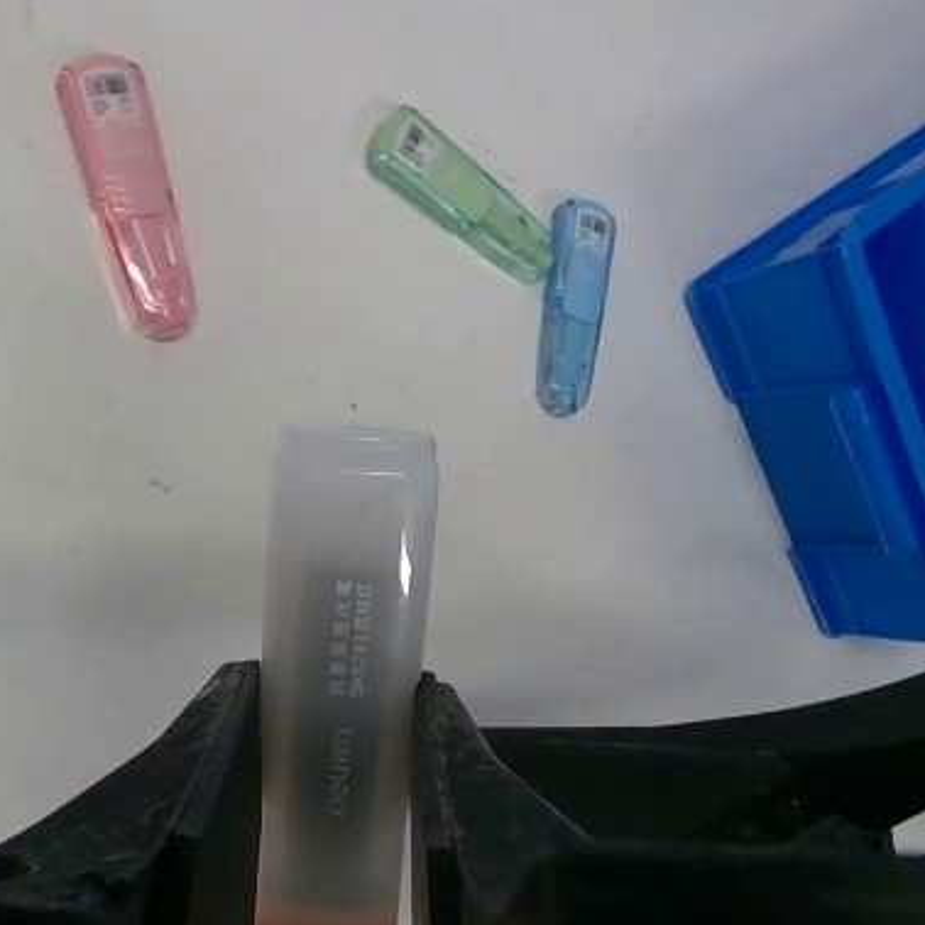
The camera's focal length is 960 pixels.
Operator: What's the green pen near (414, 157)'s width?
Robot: 26 mm
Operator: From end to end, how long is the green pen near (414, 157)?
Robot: 84 mm
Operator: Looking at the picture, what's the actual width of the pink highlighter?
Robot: 25 mm
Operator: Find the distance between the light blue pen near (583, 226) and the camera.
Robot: 378 mm
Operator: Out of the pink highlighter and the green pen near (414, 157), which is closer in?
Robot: the pink highlighter
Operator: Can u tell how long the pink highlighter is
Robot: 85 mm
